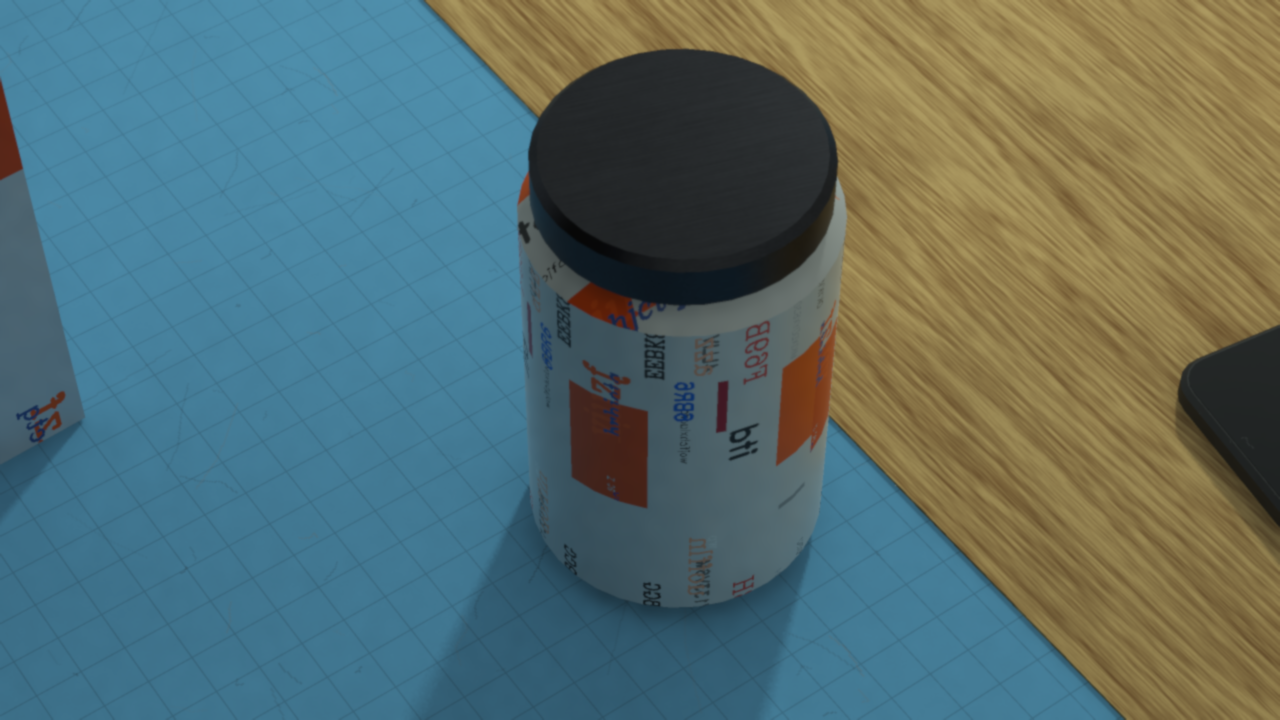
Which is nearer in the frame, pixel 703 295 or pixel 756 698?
pixel 703 295

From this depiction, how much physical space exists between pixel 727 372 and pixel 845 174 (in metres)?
0.19

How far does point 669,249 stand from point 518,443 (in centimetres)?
14.6

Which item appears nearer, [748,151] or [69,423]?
[748,151]

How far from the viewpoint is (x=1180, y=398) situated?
72.2 centimetres

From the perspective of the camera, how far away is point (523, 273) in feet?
2.04

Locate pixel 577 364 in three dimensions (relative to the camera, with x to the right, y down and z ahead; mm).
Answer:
(-14, 1, 616)

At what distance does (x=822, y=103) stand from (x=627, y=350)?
8.56 inches

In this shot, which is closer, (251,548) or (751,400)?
(751,400)

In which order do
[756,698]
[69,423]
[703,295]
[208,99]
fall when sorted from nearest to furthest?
[703,295] → [756,698] → [69,423] → [208,99]

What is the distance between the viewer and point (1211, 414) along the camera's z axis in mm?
713

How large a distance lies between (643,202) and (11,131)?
0.16 m

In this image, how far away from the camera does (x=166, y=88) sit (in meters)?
0.80

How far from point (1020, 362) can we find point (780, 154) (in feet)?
0.52

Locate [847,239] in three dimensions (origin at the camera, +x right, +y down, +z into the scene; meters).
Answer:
(0.059, -0.034, 0.763)

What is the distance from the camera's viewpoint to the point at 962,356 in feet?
2.41

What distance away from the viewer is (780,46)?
81.4 cm

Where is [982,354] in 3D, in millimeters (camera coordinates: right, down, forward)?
(94, -2, 736)

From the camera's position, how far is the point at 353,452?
715 millimetres

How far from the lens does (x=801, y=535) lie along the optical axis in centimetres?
68.1

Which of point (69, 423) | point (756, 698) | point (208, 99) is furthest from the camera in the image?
point (208, 99)

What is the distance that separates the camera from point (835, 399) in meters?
0.73

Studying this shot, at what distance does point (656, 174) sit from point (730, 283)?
0.103ft
